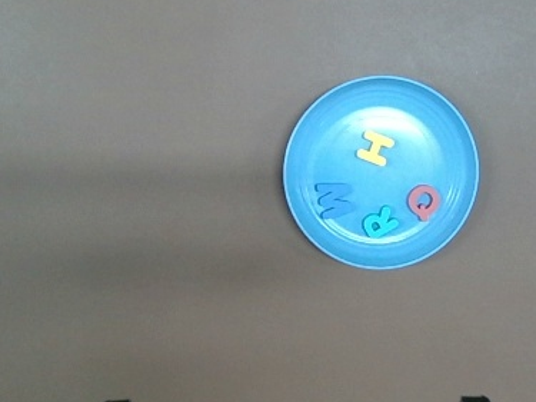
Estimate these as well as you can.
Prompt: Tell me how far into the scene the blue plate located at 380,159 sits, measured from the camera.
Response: The blue plate located at 380,159 sits about 57.4 cm away.

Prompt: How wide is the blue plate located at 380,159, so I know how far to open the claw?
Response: Approximately 19.7 cm.

